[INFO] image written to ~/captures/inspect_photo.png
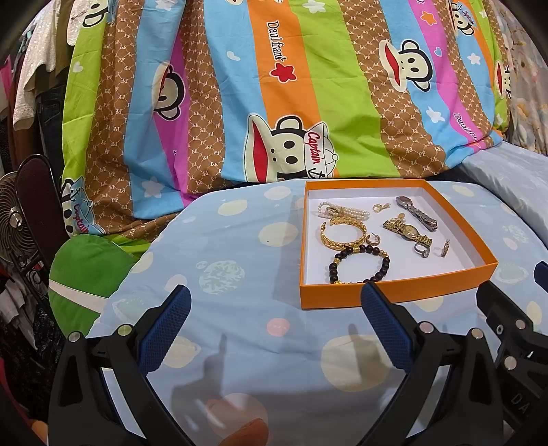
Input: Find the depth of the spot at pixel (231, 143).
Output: 48 cm
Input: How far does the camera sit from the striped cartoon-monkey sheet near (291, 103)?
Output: 44 cm
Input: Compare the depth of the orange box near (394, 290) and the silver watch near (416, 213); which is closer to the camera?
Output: the orange box
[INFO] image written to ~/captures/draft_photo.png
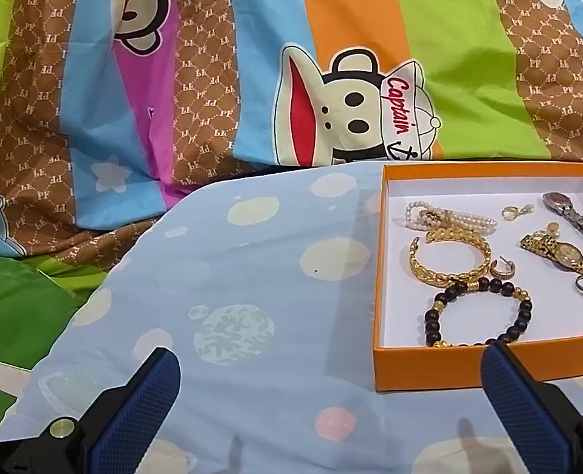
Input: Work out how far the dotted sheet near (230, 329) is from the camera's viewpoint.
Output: 23 cm
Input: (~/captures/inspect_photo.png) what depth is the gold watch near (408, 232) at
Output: 22 cm
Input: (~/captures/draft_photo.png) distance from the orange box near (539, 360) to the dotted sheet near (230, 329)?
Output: 17 cm
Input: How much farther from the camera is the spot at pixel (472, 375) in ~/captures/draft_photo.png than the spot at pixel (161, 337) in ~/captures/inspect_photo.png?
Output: 8 cm
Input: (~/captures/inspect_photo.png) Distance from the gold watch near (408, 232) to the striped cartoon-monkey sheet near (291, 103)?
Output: 39 cm
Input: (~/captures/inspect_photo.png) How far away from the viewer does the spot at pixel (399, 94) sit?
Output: 43 cm
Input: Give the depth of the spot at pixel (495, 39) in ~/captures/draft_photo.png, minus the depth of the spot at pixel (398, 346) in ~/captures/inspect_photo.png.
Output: 34 cm
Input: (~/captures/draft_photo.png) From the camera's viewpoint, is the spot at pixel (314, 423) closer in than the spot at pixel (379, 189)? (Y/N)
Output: Y
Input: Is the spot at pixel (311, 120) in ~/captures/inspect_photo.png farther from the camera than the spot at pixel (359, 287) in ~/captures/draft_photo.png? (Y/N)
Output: Y
